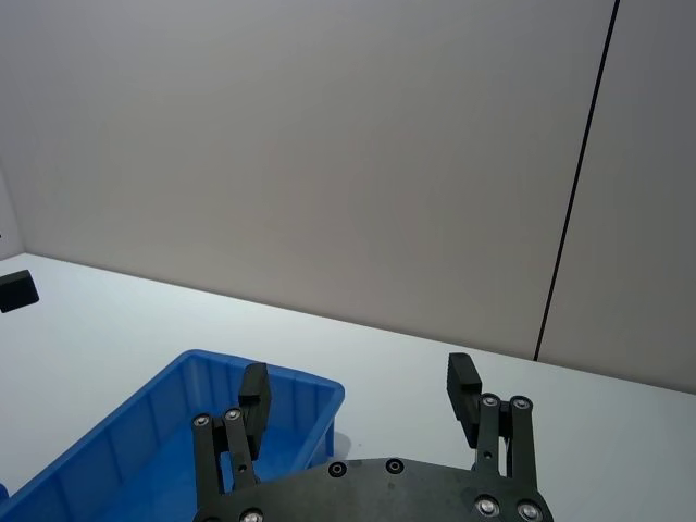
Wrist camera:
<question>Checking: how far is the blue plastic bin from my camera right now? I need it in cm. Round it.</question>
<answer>38</answer>
